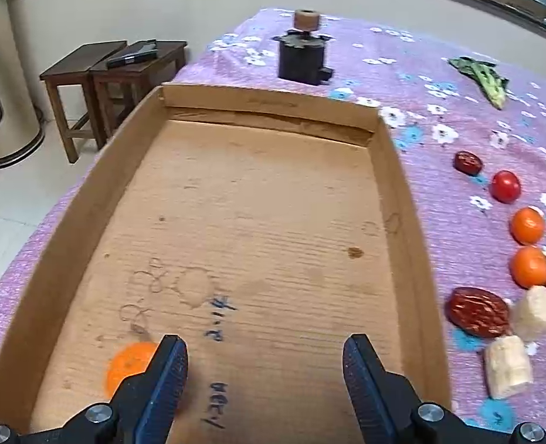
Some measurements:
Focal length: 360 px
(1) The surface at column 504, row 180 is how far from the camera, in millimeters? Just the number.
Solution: 281
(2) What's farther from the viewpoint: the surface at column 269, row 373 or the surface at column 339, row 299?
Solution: surface at column 339, row 299
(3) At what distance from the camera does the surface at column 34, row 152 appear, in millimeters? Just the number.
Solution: 1579
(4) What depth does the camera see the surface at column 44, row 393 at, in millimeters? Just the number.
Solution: 144
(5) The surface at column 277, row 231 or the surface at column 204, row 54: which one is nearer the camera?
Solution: surface at column 277, row 231
